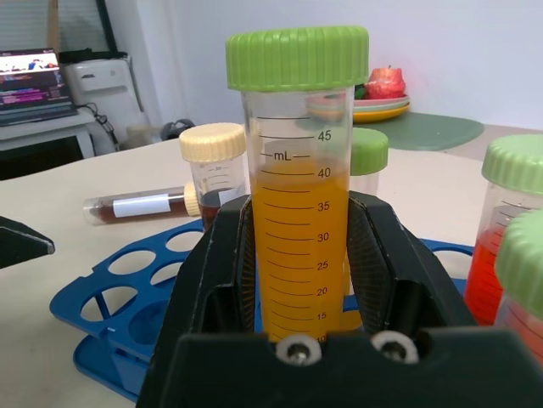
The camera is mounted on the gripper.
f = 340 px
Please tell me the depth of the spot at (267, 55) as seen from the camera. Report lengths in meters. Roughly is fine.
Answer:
I'd estimate 0.07 m.
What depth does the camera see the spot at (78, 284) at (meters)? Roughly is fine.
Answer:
That's 0.19 m.
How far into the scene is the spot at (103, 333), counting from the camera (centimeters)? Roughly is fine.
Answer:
About 15 cm.
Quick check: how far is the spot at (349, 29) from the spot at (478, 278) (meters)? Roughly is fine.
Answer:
I get 0.12 m.
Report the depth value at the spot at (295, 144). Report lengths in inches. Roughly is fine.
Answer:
Depth: 3 in.
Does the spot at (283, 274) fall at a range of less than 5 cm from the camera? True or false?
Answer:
False.
